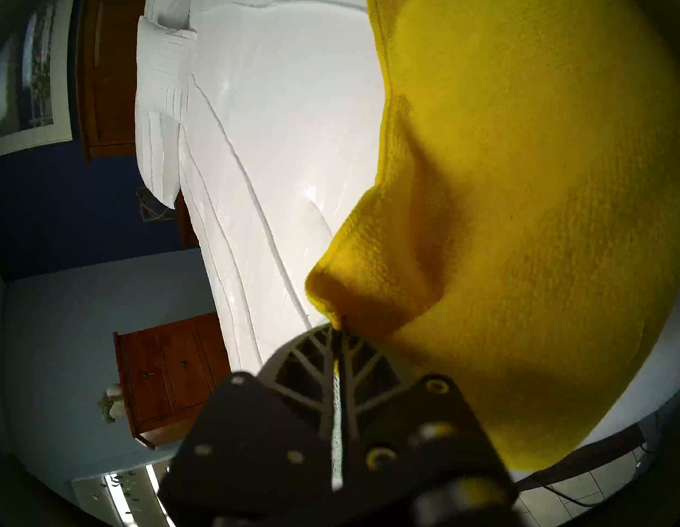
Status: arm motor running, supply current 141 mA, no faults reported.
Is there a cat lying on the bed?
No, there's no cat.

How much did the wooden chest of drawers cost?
I can't tell its price from a photo.

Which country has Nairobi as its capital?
Kenya

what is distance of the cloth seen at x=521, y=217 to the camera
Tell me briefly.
Maybe 8.7 cm.

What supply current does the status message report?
141 mA

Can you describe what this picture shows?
A black gripper holds the edge of a yellow cloth over a bed with white bedding, in a bedroom that appears turned sideways.

